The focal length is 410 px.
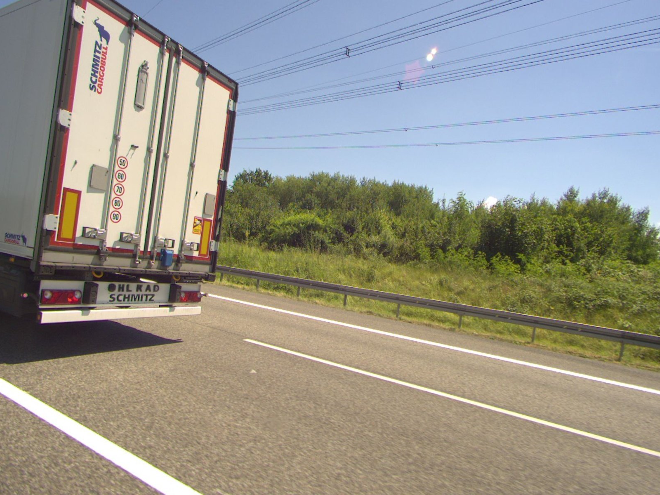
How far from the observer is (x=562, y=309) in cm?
1447

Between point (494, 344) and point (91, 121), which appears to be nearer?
point (91, 121)

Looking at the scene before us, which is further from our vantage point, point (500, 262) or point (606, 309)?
point (500, 262)

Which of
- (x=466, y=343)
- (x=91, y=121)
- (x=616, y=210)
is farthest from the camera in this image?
(x=616, y=210)

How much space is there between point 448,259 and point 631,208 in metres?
30.0

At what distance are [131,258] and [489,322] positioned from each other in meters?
12.8

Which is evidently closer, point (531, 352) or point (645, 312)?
point (531, 352)

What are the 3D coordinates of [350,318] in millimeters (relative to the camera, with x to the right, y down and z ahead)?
(558, 1934, 11446)

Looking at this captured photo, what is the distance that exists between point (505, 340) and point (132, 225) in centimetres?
1033

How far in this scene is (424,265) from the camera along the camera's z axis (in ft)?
63.3

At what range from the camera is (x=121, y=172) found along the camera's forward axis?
371cm

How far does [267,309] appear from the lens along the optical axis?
1109 cm

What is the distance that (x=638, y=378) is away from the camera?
27.7 feet

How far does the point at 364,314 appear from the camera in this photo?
507 inches

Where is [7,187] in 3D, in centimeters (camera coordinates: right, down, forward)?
(-361, -65, 440)

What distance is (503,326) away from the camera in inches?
539

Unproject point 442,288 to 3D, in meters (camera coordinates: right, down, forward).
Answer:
(4.50, 1.61, 16.56)

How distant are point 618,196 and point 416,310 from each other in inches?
1174

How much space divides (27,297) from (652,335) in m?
15.5

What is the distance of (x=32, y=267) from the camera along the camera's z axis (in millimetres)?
5106

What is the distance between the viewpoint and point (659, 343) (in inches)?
402

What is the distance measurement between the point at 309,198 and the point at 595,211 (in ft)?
155

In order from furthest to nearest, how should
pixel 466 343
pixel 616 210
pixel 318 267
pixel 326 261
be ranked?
pixel 616 210 > pixel 326 261 > pixel 318 267 > pixel 466 343
